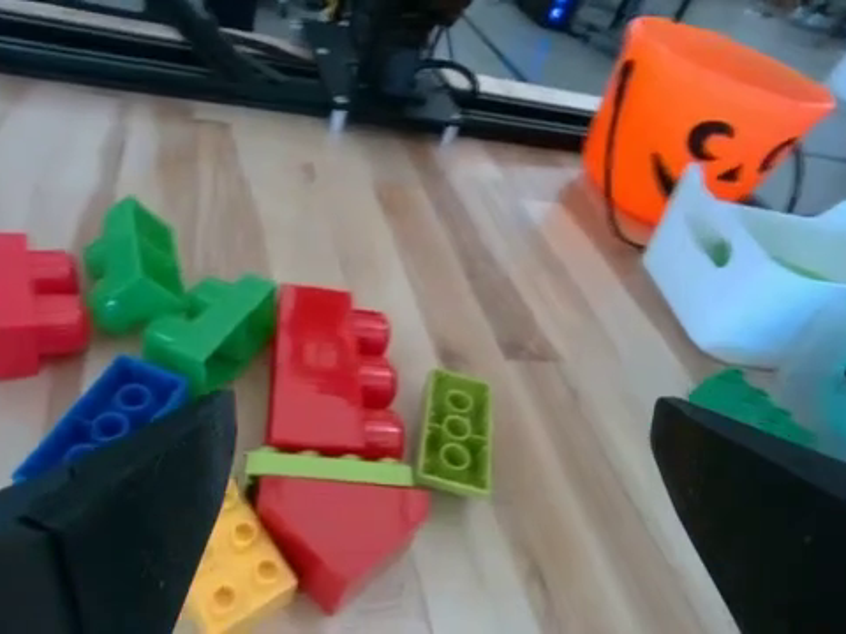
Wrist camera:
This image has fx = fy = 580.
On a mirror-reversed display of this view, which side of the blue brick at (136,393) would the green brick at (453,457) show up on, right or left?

Left.

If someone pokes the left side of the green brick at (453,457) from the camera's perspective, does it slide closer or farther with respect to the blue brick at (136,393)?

Farther.

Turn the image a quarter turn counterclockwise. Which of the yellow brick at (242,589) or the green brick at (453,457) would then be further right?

The yellow brick.

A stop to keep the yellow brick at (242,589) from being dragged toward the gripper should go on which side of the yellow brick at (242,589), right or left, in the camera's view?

Right.

